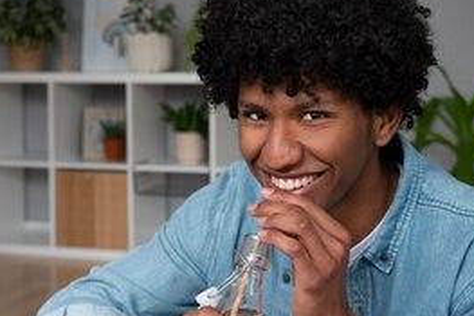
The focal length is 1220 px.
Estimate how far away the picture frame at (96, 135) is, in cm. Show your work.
Endpoints: (103, 104), (103, 161)
Physical span: about 28.6 cm
Span in pixels = 161 - 104 = 57 px
Distance = focal length * physical span / span in pixels = 1220 * 28.6 / 57 = 612.1 cm
